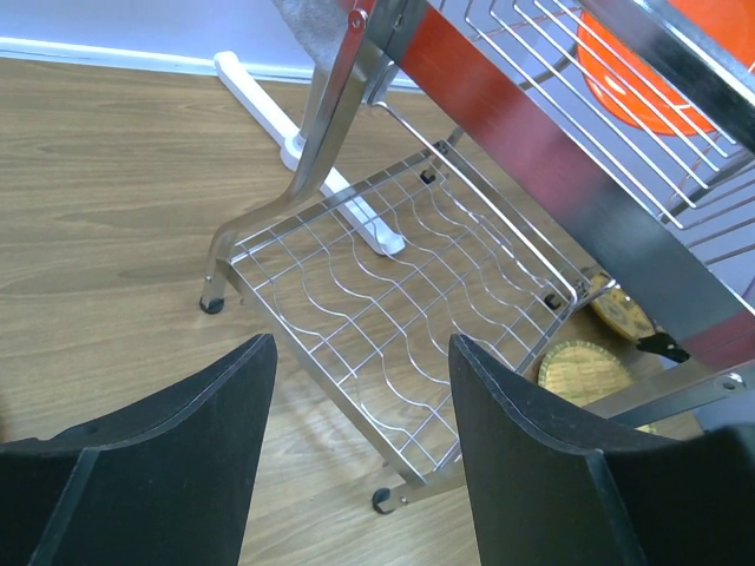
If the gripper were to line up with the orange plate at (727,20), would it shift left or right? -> Right
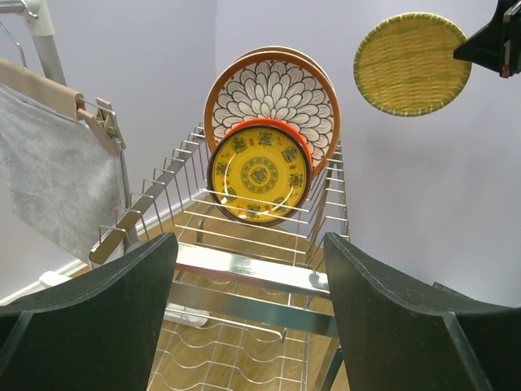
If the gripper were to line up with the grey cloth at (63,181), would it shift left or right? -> Left
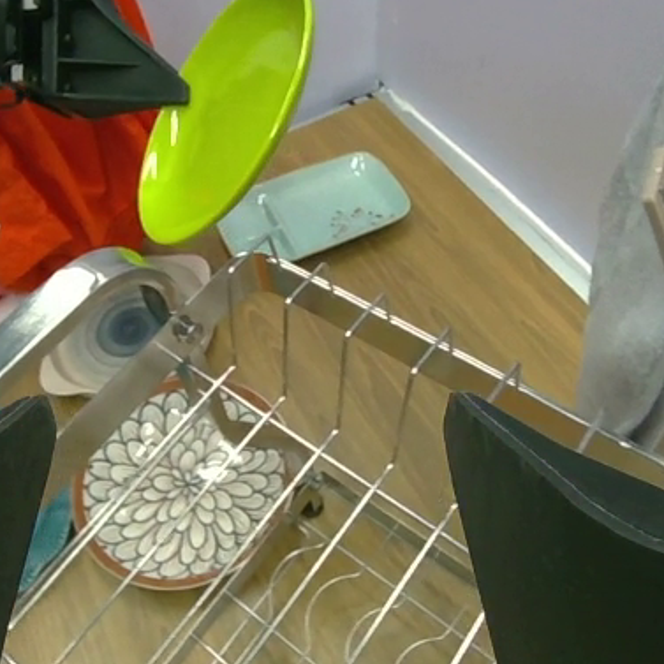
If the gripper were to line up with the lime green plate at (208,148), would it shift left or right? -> Left
